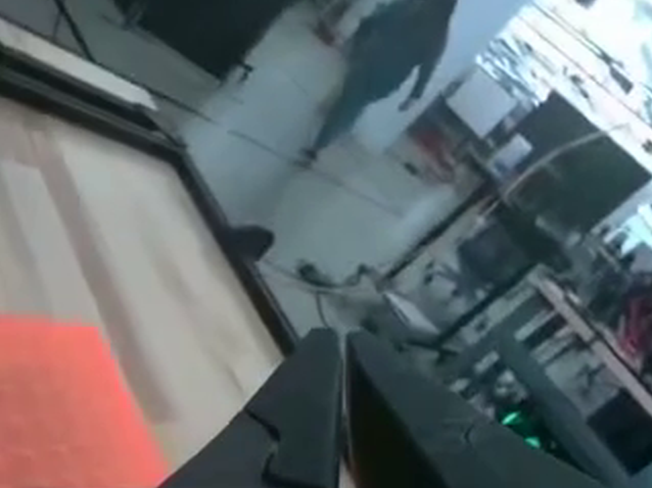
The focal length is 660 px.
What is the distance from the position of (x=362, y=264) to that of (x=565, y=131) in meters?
1.33

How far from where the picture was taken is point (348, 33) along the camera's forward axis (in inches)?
181.62

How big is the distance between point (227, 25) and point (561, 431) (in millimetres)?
3297

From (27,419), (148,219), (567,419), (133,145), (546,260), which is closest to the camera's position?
(27,419)

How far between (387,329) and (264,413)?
3792mm

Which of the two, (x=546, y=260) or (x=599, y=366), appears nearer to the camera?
(x=599, y=366)

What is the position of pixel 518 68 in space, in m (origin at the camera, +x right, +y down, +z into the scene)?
(1.173, -1.083, 4.170)

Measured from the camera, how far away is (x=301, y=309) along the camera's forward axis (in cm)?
325.9

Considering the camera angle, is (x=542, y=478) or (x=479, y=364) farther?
(x=479, y=364)

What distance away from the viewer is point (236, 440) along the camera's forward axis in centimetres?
6.8

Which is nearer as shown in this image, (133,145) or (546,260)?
(133,145)

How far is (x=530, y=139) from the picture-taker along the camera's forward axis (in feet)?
11.87

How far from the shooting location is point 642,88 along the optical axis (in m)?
3.88

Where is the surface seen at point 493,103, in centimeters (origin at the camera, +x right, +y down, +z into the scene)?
(100.7, -85.6, 410.4)

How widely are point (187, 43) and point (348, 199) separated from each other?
1.58 m

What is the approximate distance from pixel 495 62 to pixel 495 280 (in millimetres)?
1434

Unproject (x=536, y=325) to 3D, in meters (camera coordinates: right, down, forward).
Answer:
(1.018, 0.399, 3.312)

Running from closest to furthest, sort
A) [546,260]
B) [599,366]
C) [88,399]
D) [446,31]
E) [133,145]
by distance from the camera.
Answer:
1. [88,399]
2. [133,145]
3. [599,366]
4. [546,260]
5. [446,31]

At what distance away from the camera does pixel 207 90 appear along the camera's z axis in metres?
4.57

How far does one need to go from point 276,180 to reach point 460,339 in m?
1.55

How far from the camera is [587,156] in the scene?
3455 mm

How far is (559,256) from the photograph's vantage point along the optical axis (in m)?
3.46

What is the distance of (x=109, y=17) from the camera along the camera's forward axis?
4.11 meters
